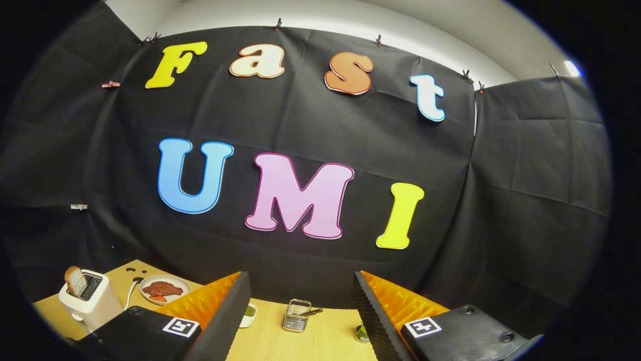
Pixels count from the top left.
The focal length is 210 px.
Is the spot at (210, 63) or is the white plate @ (165, 288) the farther one from the camera?
1: the white plate @ (165, 288)
2: the spot at (210, 63)
2
What's the depth of the spot at (277, 264) in this frame?
1: 70.6cm
2: 117.0cm
1
I want to know how far the spot at (210, 63) is from the white plate @ (165, 288).
1: 217.0cm
2: 104.8cm
2
What's the z-distance of the spot at (286, 311) from the camera?
1: 60.6cm
2: 109.7cm
3: 198.8cm
4: 360.1cm
1
Check whether the distance from the camera to the spot at (415, 202) is below 200cm.
1: No
2: Yes
2
From this vantage point, how far off is the spot at (161, 117)?
1: 285.5cm
2: 66.9cm
3: 138.2cm
2
Is the spot at (376, 240) nearer than 40cm to the camera or not?
1: Yes
2: No
2
how far away is the spot at (318, 174) from the camera in this shot
1: 73.7cm
2: 149.8cm
3: 36.2cm
4: 17.8cm
1
